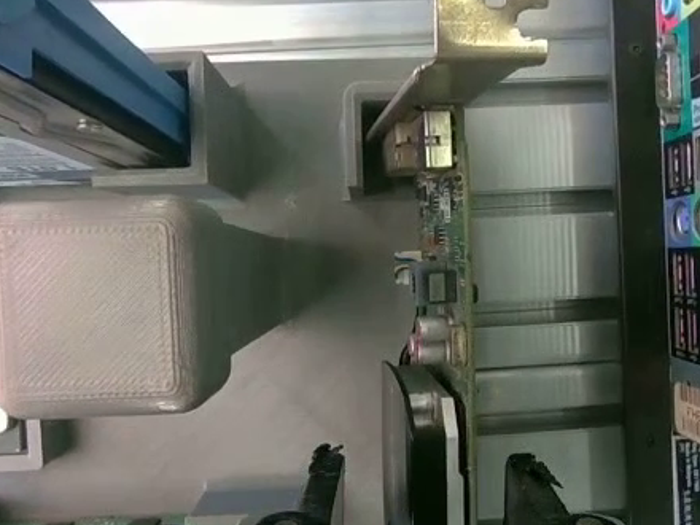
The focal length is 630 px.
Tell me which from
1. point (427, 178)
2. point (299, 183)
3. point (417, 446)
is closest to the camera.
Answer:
point (417, 446)

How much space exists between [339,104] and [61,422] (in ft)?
0.479

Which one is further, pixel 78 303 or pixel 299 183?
pixel 299 183

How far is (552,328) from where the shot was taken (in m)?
0.222

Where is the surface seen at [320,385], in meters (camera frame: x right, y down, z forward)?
(-0.010, 0.044, 0.222)

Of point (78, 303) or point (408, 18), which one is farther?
point (408, 18)

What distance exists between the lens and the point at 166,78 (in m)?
0.170

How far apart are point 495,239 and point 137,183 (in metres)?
0.120

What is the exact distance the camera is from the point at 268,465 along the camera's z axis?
8.76 inches

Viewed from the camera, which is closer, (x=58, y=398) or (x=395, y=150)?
(x=58, y=398)

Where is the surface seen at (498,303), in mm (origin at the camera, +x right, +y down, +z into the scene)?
(54, 15, 223)

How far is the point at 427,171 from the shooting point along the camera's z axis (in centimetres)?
14.6

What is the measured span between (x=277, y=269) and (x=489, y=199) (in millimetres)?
79

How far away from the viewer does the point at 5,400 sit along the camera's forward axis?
0.082m

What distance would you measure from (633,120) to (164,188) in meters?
0.153

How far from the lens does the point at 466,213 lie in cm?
14.3

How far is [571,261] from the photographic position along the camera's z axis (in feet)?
0.725

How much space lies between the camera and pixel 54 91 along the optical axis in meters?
0.117

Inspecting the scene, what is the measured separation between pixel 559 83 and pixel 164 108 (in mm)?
136

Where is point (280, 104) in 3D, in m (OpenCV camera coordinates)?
(-0.024, -0.055, 0.222)

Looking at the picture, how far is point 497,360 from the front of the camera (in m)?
0.223

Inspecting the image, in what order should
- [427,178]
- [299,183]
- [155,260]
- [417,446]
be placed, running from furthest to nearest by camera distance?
1. [299,183]
2. [427,178]
3. [417,446]
4. [155,260]

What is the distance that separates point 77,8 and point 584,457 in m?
0.206
